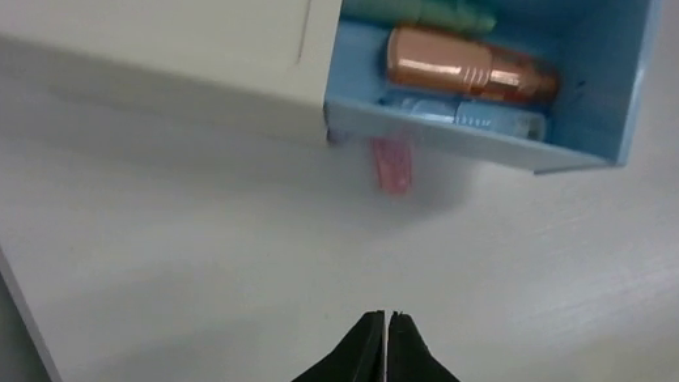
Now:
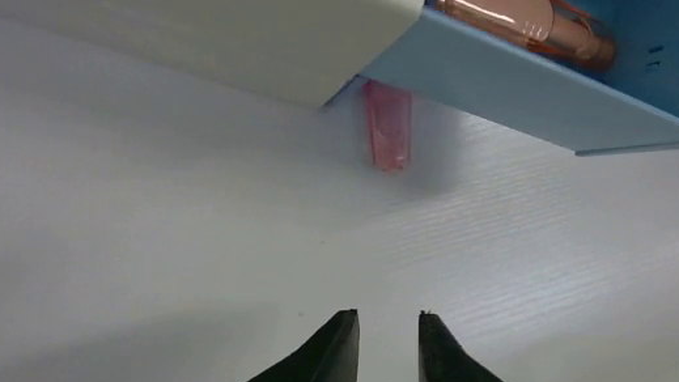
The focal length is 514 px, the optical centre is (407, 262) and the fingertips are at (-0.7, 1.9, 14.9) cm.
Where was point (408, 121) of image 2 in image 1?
[409, 150]
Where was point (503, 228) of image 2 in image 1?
[505, 236]
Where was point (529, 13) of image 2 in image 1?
[468, 66]
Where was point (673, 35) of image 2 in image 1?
[590, 71]
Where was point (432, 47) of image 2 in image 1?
[357, 120]
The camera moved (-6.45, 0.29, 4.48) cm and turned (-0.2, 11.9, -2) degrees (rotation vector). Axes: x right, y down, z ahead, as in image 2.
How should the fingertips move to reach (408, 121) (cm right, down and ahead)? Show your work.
Match in image 1: (409, 150)
Lens distortion: small
Without the rotation = (409, 150) rotated by (0.2, -11.9, 2) degrees = (305, 144)
Disparity in x = 305 − 408 = -103 px
Pixels from centre = 305 − 407 = -102 px
Depth = (focal length × move right − pixels from centre × move ahead) / disparity = (514 × (-6.45) − (-102) × 4.48) / (-103) = (-3315.3 − (-456.96)) / (-103) = -2858.34 / (-103) = 27.8 cm
Right of the camera = (x − centre x) × depth / focal length = (408 − 407) × 27.8 / 514 = 0.1 cm
Down from the camera = (y − centre y) × depth / focal length = (121 − 262) × 27.8 / 514 = -7.6 cm
From the fingertips = (right, down, depth) − fingertips = (0.1, -7.6, 27.8) − (-0.7, 1.9, 14.9) = (0.8, -9.5, 12.9) cm
If I closed now, would that point be between the fingertips? no
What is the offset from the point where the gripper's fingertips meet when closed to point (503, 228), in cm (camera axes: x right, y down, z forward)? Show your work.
Match in image 1: (505, 236)
Lens distortion: small
Without the rotation = (505, 236) rotated by (0.2, -11.9, 2) degrees = (398, 236)
Disparity in x = 398 − 503 = -105 px
Pixels from centre = 398 − 407 = -9 px
Depth = (focal length × move right − pixels from centre × move ahead) / disparity = (514 × (-6.45) − (-9) × 4.48) / (-105) = (-3315.3 − (-40.32)) / (-105) = -3274.98 / (-105) = 31.2 cm
Right of the camera = (x − centre x) × depth / focal length = (503 − 407) × 31.2 / 514 = 5.8 cm
Down from the camera = (y − centre y) × depth / focal length = (228 − 262) × 31.2 / 514 = -2.1 cm
From the fingertips = (right, down, depth) − fingertips = (5.8, -2.1, 31.2) − (-0.7, 1.9, 14.9) = (6.5, -4.0, 16.3) cm
If I closed now, would that point be between the fingertips? no
